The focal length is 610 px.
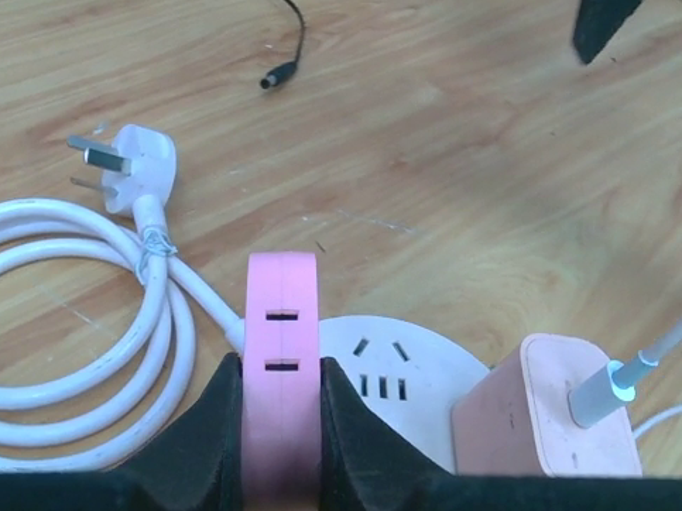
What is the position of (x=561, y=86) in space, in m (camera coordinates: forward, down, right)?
(0.387, -0.102, 0.132)

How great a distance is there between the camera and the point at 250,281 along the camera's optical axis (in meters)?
0.14

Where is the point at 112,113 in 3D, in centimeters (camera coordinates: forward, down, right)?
(29.0, -6.8, -11.1)

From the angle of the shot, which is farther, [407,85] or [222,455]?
[407,85]

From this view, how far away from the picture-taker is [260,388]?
0.12 metres

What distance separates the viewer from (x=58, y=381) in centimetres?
19.4

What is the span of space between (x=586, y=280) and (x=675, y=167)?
0.12 m

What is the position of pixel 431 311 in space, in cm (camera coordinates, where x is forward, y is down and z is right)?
(25.5, 2.3, 3.7)

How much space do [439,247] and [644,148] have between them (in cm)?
16.3

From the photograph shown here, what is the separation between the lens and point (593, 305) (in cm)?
27.6

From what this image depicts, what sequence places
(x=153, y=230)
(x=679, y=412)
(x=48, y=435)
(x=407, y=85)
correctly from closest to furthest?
(x=48, y=435), (x=153, y=230), (x=679, y=412), (x=407, y=85)

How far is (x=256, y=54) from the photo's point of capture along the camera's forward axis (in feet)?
1.13

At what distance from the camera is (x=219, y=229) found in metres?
0.26

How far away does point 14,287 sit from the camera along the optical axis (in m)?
0.22

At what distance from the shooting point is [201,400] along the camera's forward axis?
108 mm

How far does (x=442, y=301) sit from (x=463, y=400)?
0.08 m

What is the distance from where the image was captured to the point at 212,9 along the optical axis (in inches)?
14.33

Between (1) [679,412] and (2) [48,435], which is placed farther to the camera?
(1) [679,412]

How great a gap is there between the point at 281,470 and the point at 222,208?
0.548 feet

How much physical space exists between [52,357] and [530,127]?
10.82 inches

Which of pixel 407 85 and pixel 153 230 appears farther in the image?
pixel 407 85

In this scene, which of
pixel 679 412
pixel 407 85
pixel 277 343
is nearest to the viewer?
pixel 277 343

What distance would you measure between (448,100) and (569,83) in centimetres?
9.1
